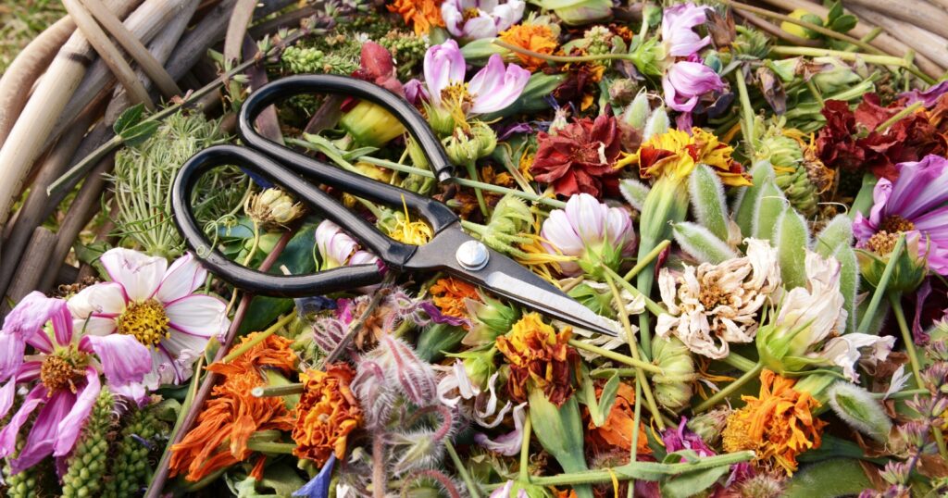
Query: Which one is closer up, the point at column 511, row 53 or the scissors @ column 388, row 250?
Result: The scissors @ column 388, row 250
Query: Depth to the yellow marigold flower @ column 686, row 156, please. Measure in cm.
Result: 40.6 centimetres
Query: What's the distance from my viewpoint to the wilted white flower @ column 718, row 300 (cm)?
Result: 38.2 centimetres
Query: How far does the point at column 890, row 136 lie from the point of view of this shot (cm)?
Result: 43.2 centimetres
